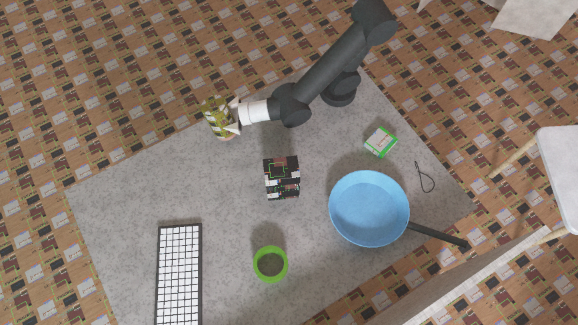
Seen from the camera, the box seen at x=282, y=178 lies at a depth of 112 cm.
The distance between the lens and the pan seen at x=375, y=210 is 126 cm.
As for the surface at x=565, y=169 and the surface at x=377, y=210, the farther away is the surface at x=565, y=169.
